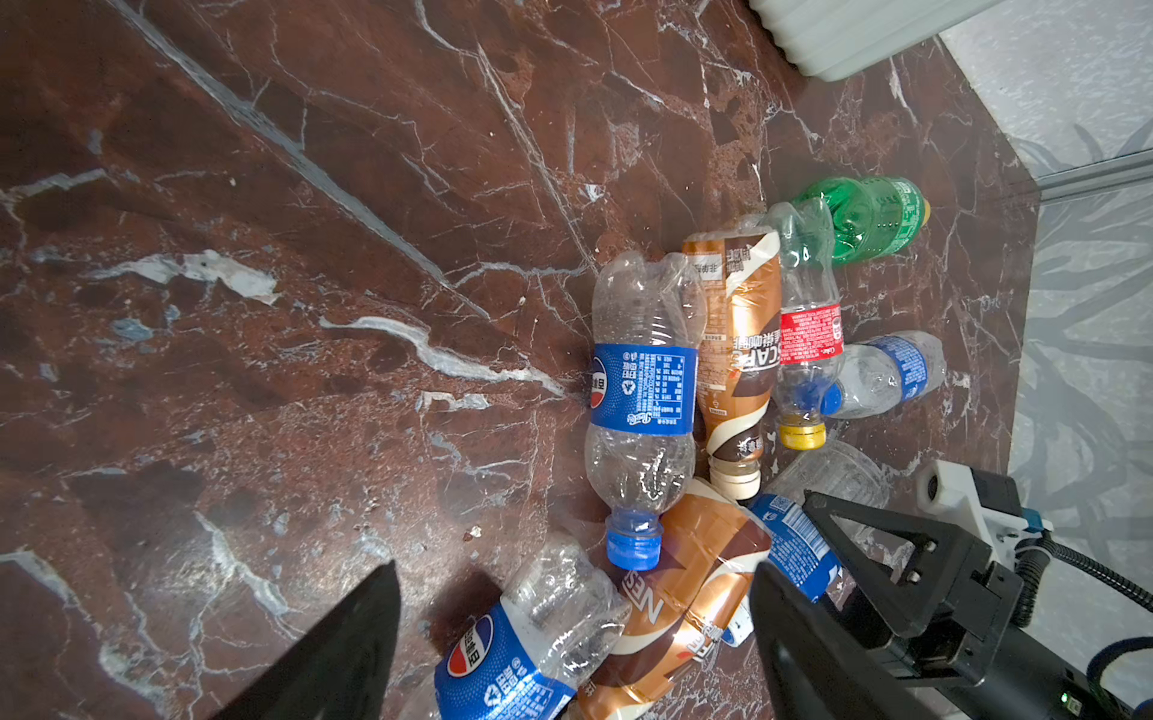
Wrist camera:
1. How long is the blue-labelled bottle at pixel (646, 296) from one end to the other, in centimetres? Leave out the unit.
15.3
2. For my lab report, what is the width of the blue-labelled bottle at pixel (646, 296), in centimetres? Leave out the unit.
5.2
3. Q: distance between the blue-labelled bottle at pixel (646, 296) and the green bottle at pixel (878, 208), in centimetres? Leave out the unit.
21.4
